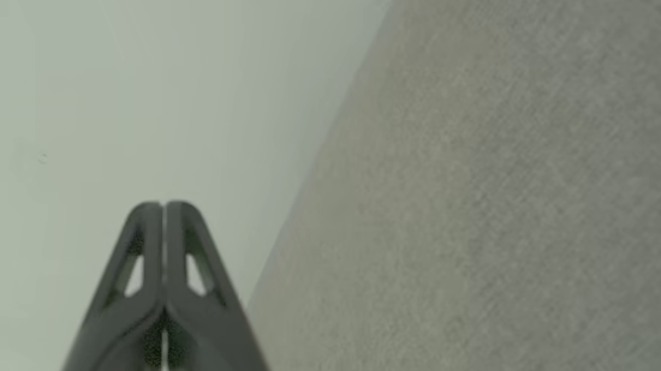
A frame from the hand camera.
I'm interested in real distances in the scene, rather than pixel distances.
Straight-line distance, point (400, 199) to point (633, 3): 14.0 centimetres.
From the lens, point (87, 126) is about 62.1 centimetres away.
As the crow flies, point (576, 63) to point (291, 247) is 29.4 centimetres.
